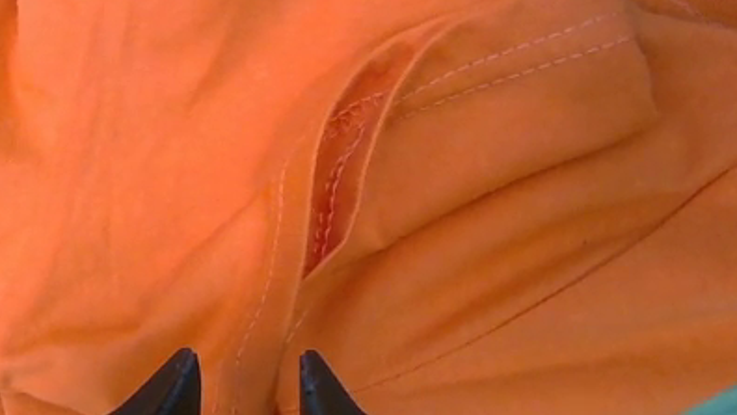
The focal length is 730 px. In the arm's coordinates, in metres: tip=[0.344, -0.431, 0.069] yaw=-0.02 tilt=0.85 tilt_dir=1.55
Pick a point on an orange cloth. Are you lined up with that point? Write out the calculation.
Orange cloth: pixel (393, 97)
Where the gripper would land if it went straight down: (249, 355)
Error right in the image ≈ 0.034 m
Error up in the image ≈ 0.060 m
Image right, in the arm's axes = (cos(yaw), sin(yaw)) = (cos(-0.02), sin(-0.02)) = (1.000, -0.020)
Image up, in the arm's axes = (-sin(yaw), cos(yaw)) = (0.020, 1.000)
Move = error right · image right + error up · image up = 0.034 · (1.000, -0.020) + 0.060 · (0.020, 1.000) = (0.035, 0.059) m
New position = tip + move = (0.344, -0.431) + (0.035, 0.059) = (0.379, -0.372) m
Distance to move = √(0.035² + 0.059²) = 0.069 m
Lined up (within 0.02 m)? 0.069 ≥ 0.02, so no
